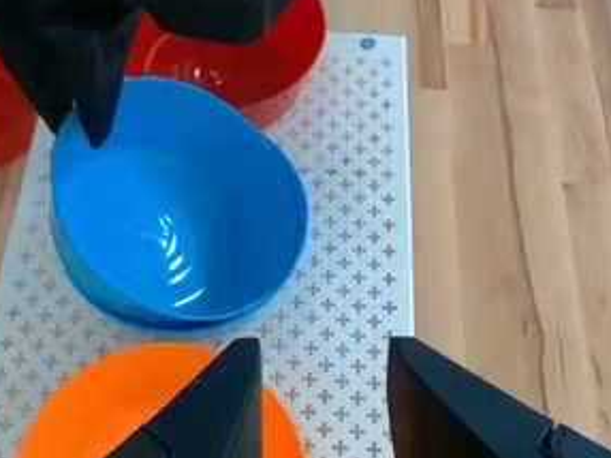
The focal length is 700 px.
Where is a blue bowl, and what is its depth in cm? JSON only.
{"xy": [180, 217], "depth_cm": 36.5}
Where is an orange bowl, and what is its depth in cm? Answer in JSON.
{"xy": [114, 397], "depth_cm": 30.3}
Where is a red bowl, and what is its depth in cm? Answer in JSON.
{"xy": [251, 71], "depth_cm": 40.7}
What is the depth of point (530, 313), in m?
0.504
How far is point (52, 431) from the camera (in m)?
0.291
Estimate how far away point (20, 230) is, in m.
0.374
